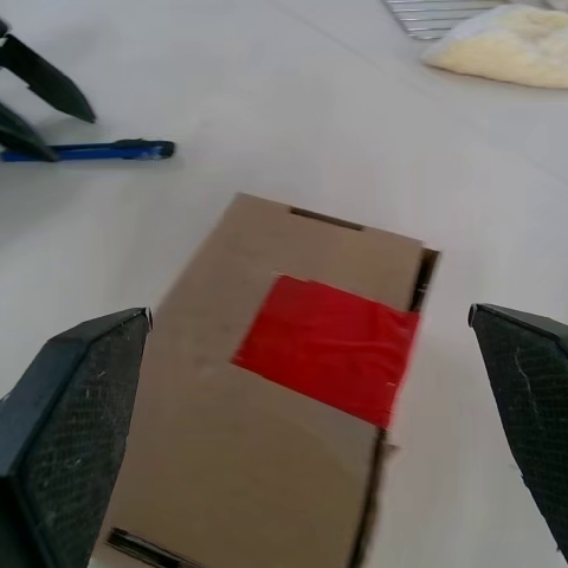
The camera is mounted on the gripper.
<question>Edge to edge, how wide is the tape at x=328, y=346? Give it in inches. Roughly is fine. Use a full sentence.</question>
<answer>The real width of the tape at x=328, y=346 is roughly 2 in.</answer>
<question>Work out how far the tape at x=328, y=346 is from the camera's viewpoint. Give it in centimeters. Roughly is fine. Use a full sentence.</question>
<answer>The depth of the tape at x=328, y=346 is 16 cm.</answer>
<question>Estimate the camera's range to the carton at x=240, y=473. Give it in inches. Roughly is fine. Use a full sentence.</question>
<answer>The carton at x=240, y=473 has a depth from the camera of 5 in.</answer>
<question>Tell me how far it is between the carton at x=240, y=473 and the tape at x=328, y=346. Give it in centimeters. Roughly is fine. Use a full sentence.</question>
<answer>Taking depth into account, the carton at x=240, y=473 and the tape at x=328, y=346 are 5 cm apart.</answer>
